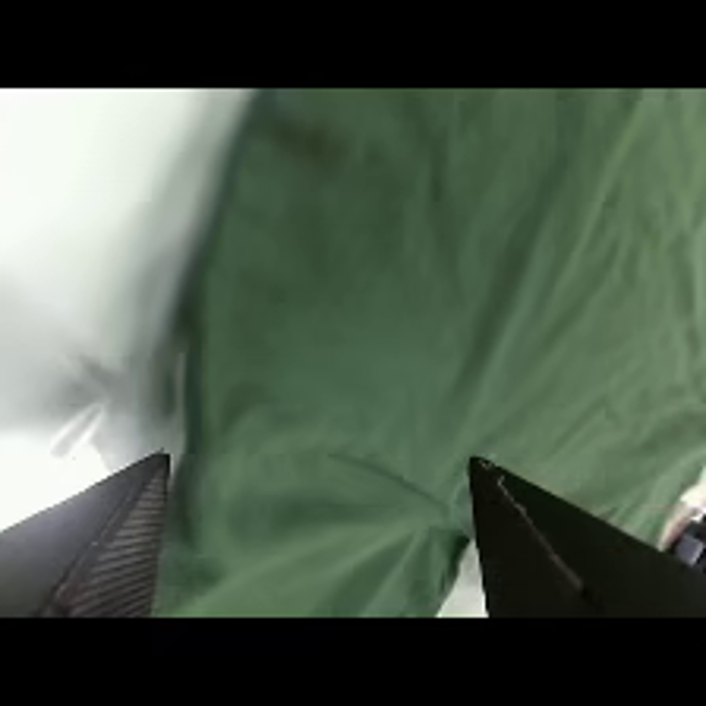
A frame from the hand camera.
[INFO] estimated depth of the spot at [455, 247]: 0.23 m
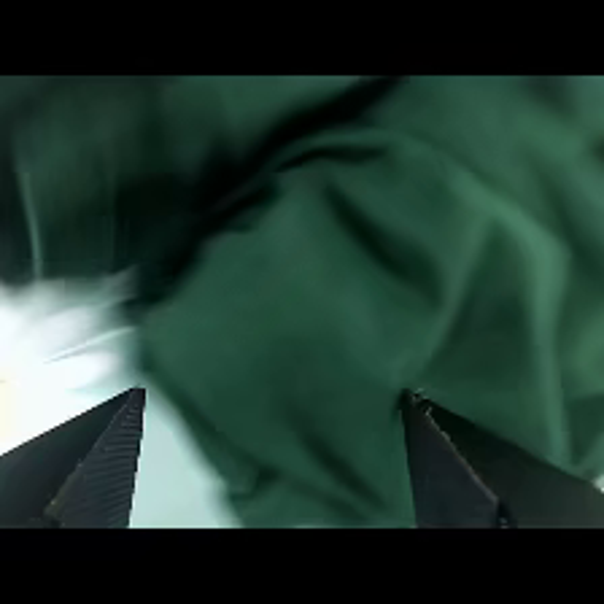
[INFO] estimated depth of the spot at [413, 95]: 0.26 m
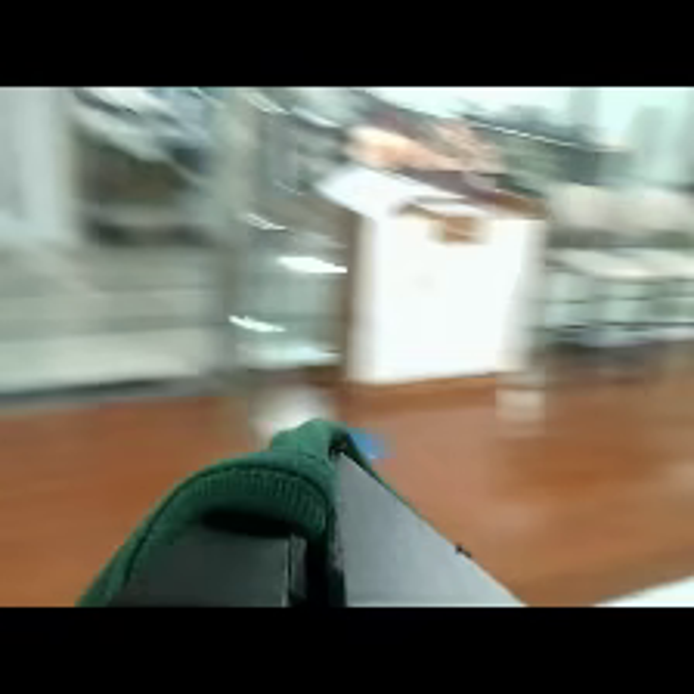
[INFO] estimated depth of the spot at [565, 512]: 2.16 m
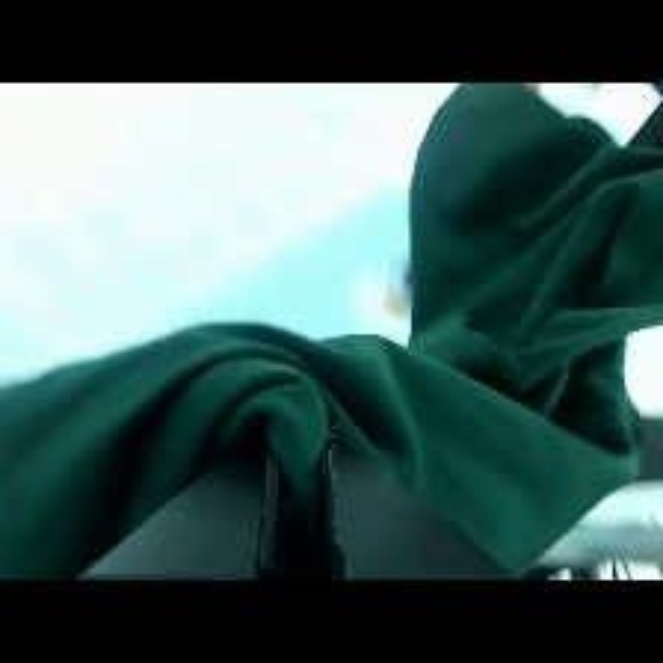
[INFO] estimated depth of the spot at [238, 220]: 0.76 m
